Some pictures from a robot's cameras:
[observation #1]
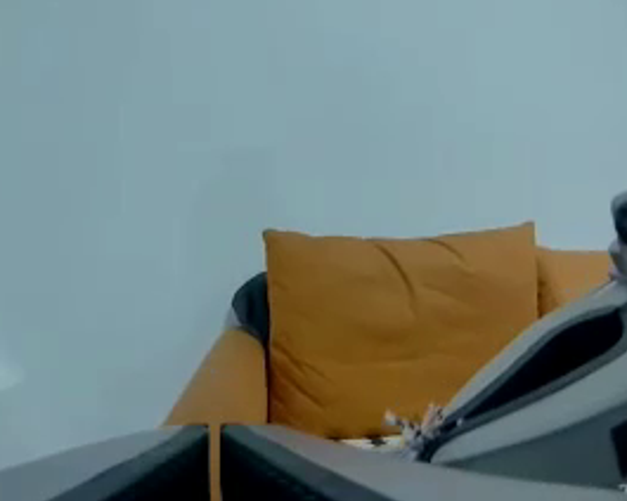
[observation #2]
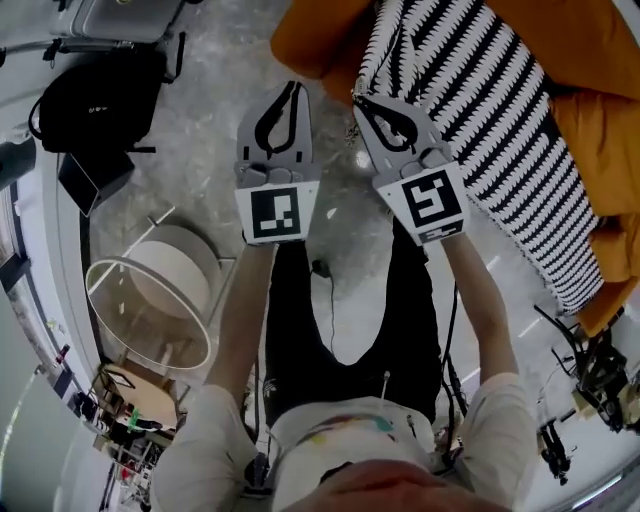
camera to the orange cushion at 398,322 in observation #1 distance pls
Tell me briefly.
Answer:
Somewhere near 590 mm.
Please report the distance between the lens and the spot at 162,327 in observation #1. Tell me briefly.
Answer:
641 mm from the camera.
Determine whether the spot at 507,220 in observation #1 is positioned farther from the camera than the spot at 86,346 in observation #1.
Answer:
yes
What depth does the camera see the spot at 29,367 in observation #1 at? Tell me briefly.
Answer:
It's roughly 579 mm from the lens.
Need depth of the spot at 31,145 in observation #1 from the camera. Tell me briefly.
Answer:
Roughly 593 mm.
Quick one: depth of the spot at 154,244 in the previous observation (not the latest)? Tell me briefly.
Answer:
643 mm from the camera.
